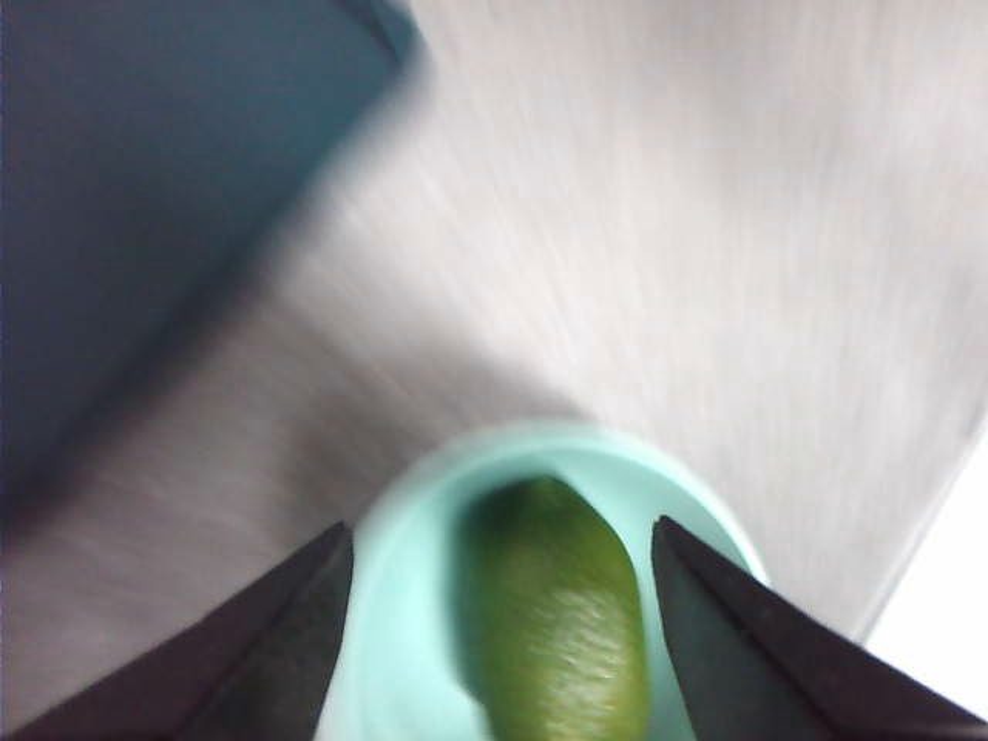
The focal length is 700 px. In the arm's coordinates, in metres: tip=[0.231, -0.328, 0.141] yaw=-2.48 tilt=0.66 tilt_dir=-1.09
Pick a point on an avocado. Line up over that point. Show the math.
Avocado: pixel (556, 619)
Going straight down, the gripper lands at: (468, 556)
Error right in the picture ~ 0.022 m
Error up in the picture ~ -0.017 m
Picture right, in the arm's axes = (cos(yaw), sin(yaw)) = (cos(-2.48), sin(-2.48)) = (-0.789, -0.614)
Picture up, in the arm's axes = (-sin(yaw), cos(yaw)) = (0.614, -0.789)
Move = error right * picture right + error up * picture up = 0.022 * (-0.789, -0.614) + (-0.017) * (0.614, -0.789) = (-0.028, 0.000) m
Target = tip + move = (0.231, -0.328) + (-0.028, 0.000) = (0.203, -0.328) m
Distance to move = sqrt((-0.028)**2 + 0.000**2) = 0.028 m
Already lined up (within 0.02 m)? 0.028 >= 0.02, so no
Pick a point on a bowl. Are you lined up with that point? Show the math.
Bowl: pixel (388, 619)
Going straight down, the gripper lands at: (468, 556)
Error right in the picture ~ -0.023 m
Error up in the picture ~ -0.018 m
Picture right, in the arm's axes = (cos(yaw), sin(yaw)) = (cos(-2.48), sin(-2.48)) = (-0.789, -0.614)
Picture up, in the arm's axes = (-sin(yaw), cos(yaw)) = (0.614, -0.789)
Move = error right * picture right + error up * picture up = -0.023 * (-0.789, -0.614) + (-0.018) * (0.614, -0.789) = (0.007, 0.028) m
Target = tip + move = (0.231, -0.328) + (0.007, 0.028) = (0.238, -0.300) m
Distance to move = sqrt(0.007**2 + 0.028**2) = 0.029 m
Lined up (within 0.02 m)? 0.029 >= 0.02, so no
